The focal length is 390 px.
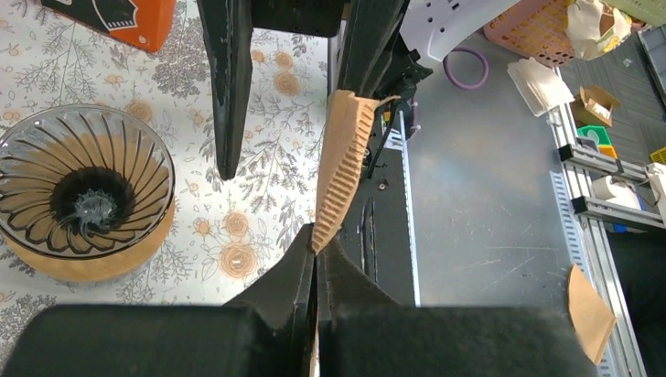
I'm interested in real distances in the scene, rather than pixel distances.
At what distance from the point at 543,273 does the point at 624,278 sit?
24.9 cm

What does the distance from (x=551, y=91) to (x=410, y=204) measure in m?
0.474

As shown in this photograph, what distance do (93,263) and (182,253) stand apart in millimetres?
138

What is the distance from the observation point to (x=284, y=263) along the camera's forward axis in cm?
10.1

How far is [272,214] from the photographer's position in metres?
0.480

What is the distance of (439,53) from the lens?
456mm

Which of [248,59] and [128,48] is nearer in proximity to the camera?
[248,59]

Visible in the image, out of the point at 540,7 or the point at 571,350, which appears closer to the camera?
the point at 571,350

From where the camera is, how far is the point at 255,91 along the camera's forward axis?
0.531 meters

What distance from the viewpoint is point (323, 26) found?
17.6 cm

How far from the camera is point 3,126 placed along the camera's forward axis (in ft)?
1.253

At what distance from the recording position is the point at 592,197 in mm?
795

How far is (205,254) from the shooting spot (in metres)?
0.429

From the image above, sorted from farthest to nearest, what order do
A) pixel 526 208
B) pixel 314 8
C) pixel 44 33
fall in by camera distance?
pixel 526 208 > pixel 44 33 > pixel 314 8

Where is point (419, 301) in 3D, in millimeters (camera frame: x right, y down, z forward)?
(114, 150, 526)

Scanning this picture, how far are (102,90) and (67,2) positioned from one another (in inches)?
4.13

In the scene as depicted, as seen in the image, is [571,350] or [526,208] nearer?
[571,350]

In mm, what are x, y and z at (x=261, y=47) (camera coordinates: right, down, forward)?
(-104, -204, 561)

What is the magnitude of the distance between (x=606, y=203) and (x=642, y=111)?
2817 mm

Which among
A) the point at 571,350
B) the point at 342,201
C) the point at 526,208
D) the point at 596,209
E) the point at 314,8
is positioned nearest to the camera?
the point at 571,350

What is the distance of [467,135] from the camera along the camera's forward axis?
2.278 feet

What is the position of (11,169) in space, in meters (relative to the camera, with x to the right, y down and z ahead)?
(-0.207, -0.012, 0.245)

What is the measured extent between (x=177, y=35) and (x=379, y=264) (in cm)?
40.2
